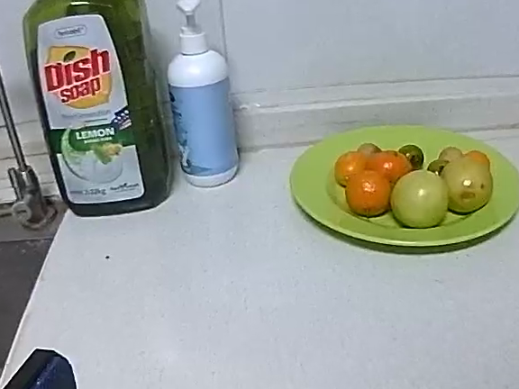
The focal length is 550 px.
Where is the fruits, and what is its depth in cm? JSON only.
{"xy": [414, 181], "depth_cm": 45.8}
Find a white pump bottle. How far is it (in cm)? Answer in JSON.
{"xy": [204, 109], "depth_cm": 51.2}
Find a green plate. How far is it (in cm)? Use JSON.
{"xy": [499, 208], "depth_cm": 47.4}
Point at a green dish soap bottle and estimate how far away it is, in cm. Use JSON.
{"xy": [95, 91], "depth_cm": 45.3}
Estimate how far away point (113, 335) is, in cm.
38.2
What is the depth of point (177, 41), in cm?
56.9
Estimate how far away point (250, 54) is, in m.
0.588
